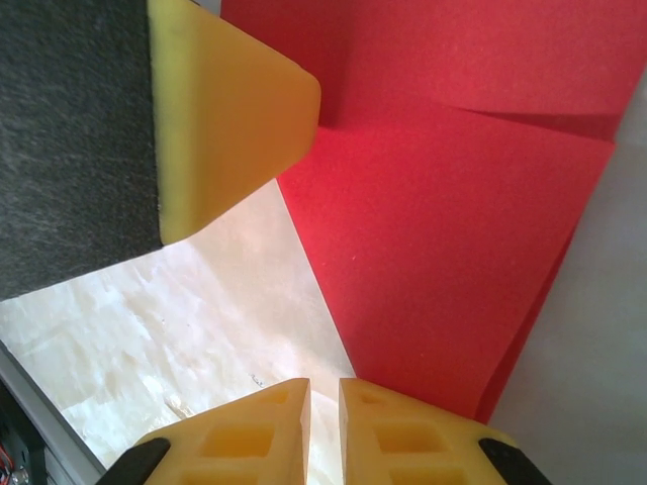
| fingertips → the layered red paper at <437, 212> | 2 inches. |
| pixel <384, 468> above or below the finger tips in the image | Below. |
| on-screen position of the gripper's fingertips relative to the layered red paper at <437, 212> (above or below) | Below. |
